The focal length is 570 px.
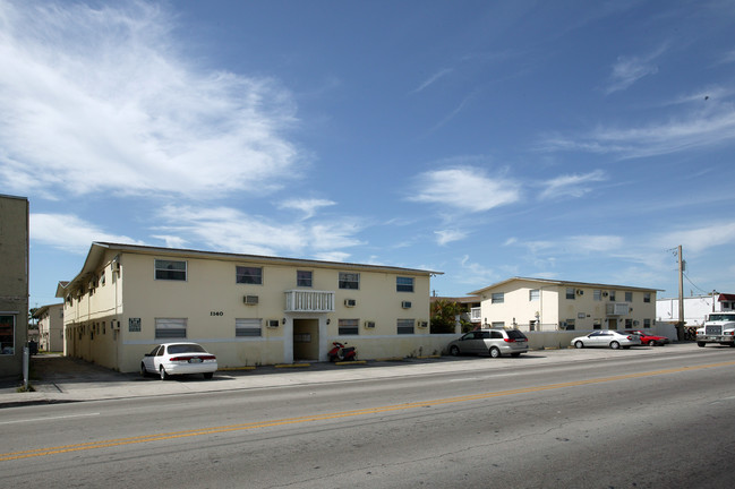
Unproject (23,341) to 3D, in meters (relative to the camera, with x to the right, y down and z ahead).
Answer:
(-12.70, 3.57, 20.86)

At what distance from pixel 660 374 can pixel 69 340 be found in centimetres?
3936

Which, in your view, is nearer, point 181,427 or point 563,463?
point 563,463

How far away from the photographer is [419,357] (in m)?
32.5

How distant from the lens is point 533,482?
6406 millimetres

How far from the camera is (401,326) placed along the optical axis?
3250cm

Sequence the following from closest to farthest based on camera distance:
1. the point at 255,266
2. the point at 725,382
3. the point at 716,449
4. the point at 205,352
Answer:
the point at 716,449 < the point at 725,382 < the point at 205,352 < the point at 255,266

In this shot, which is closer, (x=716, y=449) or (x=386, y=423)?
(x=716, y=449)

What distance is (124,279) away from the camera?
2303 cm

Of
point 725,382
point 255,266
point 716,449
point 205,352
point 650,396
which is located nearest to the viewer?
point 716,449

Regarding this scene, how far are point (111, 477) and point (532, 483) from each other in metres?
4.85

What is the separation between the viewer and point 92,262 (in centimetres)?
2888

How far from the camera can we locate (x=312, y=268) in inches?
1137

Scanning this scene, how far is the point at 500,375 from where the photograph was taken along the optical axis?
1980 cm

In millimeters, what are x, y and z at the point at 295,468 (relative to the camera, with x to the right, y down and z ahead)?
(-897, 2769, 7000)

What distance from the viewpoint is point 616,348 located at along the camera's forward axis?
4047 centimetres

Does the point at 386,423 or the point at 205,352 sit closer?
the point at 386,423

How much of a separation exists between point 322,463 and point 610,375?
14247 millimetres

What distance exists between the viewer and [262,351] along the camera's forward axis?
26.5 m

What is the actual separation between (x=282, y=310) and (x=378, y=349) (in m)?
6.47

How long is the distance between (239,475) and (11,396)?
12001 millimetres

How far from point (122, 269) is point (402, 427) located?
56.8 feet

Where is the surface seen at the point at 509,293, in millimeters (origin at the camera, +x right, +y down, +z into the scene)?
(12323, 4288, 49219)
